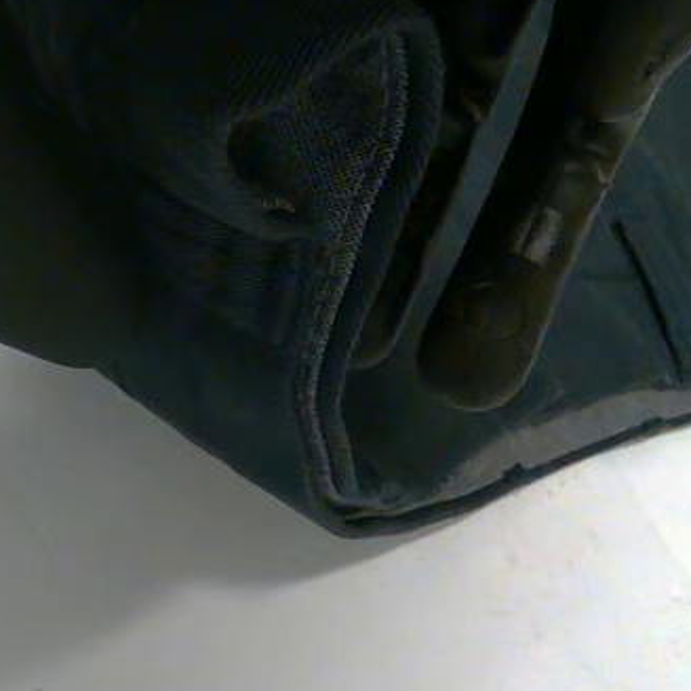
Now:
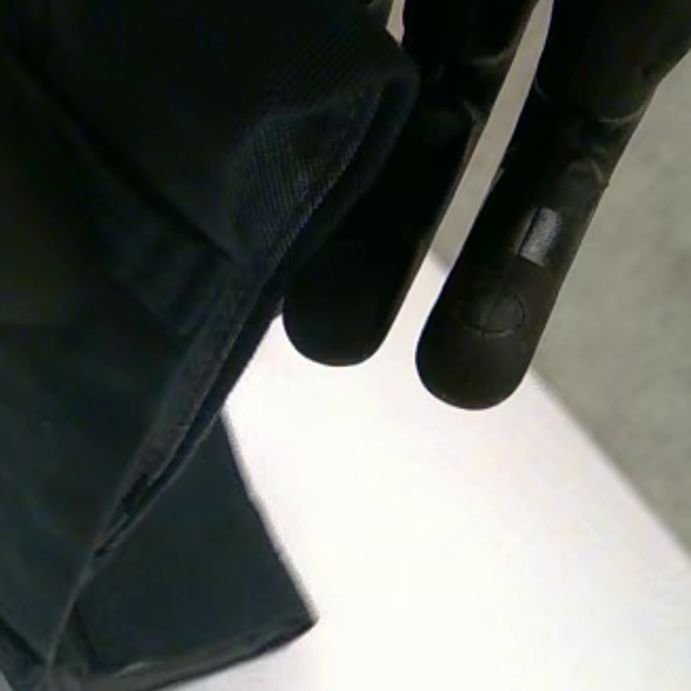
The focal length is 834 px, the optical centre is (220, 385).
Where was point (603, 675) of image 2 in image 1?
out of view
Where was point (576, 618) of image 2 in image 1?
out of view
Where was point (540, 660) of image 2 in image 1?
out of view
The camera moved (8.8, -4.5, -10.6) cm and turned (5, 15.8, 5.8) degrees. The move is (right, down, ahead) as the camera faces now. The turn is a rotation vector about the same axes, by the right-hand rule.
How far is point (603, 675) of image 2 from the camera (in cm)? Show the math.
In image 1: out of view, so can't triangulate
Estimated depth ~ 53.7 cm
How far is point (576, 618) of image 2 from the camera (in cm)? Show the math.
In image 1: out of view, so can't triangulate
Estimated depth ~ 55.8 cm
